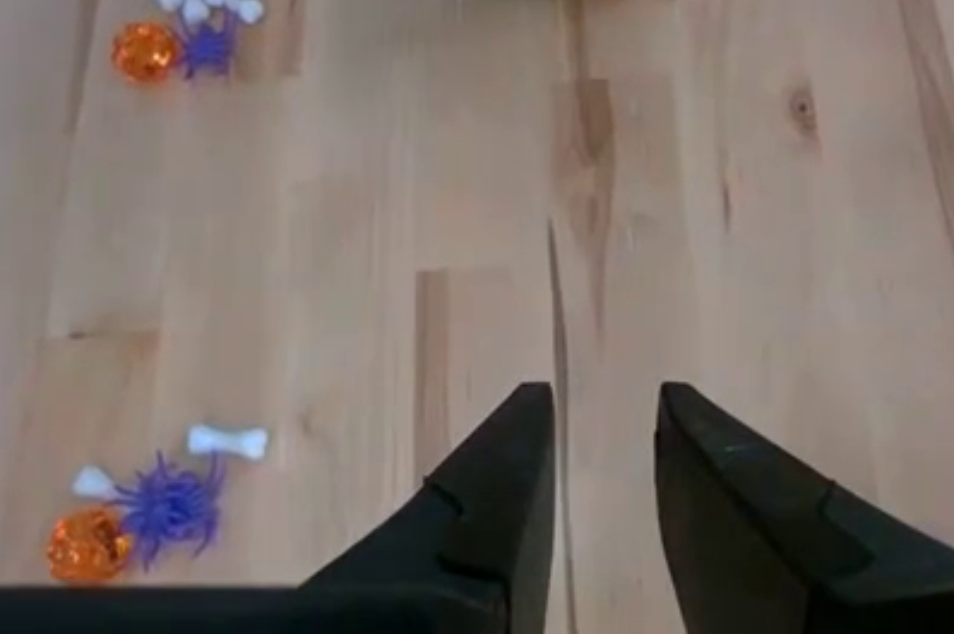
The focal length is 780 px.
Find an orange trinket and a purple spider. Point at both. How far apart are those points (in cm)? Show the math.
Orange trinket: at (87, 541), depth ≈ 23.0 cm
Purple spider: at (169, 505), depth ≈ 23.4 cm
Gap across the image ≈ 2.5 cm
Depth gap = 23.4 - 23.0 = 0.4 cm
Straight-line distance = √(gap across the image² + depth gap²) = √(2.5² + 0.4²) = 2.5 cm
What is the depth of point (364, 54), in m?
0.280
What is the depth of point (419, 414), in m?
0.236
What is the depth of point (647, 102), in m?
0.258
